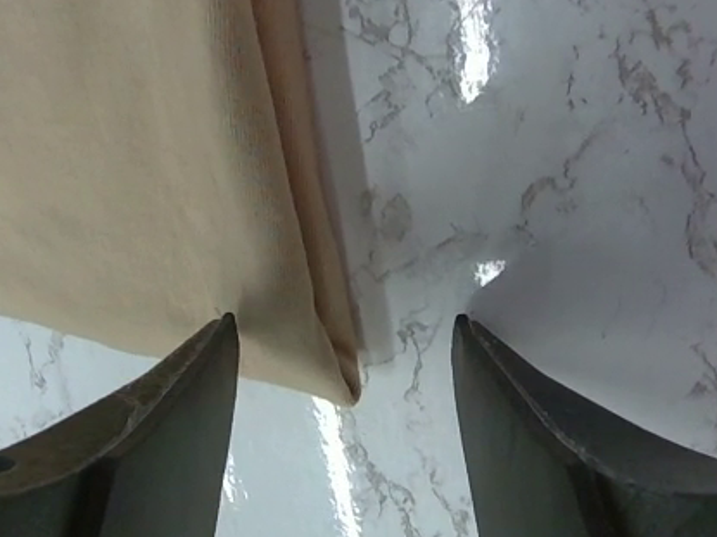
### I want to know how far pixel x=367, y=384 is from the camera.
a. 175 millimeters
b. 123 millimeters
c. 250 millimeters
a

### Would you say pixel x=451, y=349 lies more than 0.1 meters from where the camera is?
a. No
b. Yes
b

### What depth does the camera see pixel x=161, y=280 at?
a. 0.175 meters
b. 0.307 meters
a

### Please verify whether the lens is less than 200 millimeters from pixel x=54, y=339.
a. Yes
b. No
b

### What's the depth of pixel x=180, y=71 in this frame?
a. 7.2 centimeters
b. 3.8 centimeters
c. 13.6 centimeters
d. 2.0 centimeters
c

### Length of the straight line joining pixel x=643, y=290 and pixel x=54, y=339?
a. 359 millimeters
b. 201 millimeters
b

